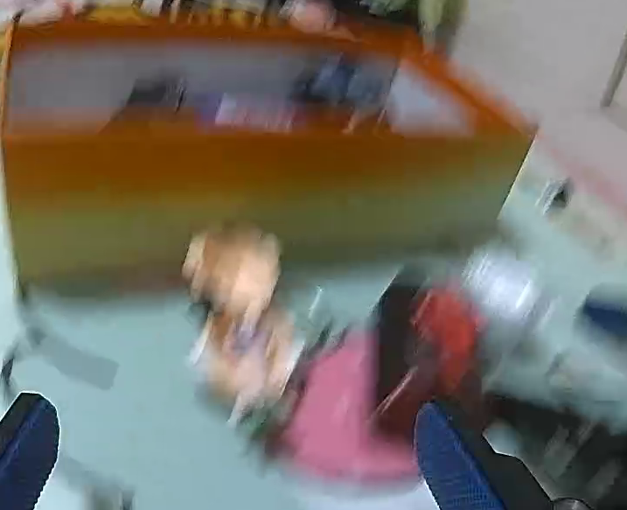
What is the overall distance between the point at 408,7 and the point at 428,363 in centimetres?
125.4

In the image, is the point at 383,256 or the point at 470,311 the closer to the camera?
the point at 470,311

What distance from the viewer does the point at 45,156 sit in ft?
0.492

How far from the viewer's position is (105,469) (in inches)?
5.31

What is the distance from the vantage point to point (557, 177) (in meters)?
0.376

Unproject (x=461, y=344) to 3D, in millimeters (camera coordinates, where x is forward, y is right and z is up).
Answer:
(171, 49, -29)

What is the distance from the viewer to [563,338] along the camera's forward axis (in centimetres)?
23.1

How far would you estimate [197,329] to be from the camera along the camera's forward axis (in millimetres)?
184

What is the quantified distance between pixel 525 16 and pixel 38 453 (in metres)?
1.218

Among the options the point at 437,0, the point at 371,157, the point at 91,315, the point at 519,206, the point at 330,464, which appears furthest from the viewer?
the point at 437,0

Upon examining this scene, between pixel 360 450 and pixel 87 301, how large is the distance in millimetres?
107

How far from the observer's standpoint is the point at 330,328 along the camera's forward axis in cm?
20.1

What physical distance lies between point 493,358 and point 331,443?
6.5 cm

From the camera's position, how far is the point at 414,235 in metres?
0.250

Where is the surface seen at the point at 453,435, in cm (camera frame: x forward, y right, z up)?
(9.9, 2.8, -3.5)

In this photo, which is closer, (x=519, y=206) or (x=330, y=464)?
(x=330, y=464)

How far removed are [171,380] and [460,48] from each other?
1.245 m

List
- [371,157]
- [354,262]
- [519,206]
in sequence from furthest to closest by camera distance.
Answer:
1. [519,206]
2. [354,262]
3. [371,157]

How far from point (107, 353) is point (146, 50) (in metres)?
0.172

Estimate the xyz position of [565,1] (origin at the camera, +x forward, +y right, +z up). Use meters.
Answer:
(0.942, 0.539, 0.515)

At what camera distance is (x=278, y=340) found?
161 mm

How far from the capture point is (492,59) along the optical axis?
1.138m
